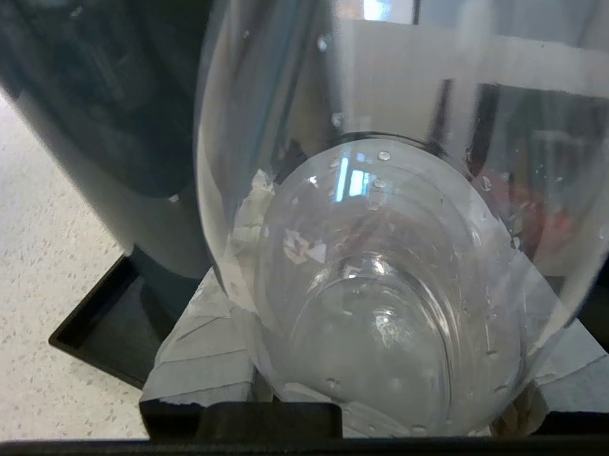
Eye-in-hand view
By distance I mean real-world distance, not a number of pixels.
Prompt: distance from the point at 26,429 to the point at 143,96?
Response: It's about 17.1 cm.

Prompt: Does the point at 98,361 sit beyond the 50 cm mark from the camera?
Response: no

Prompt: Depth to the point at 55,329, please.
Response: Roughly 22.1 cm.

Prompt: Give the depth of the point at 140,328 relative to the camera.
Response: It's 22.1 cm away.

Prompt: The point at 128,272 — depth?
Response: Estimated at 24.8 cm.

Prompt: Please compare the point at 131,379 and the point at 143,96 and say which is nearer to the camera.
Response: The point at 143,96 is closer.

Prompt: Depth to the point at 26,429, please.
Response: About 19.6 cm.

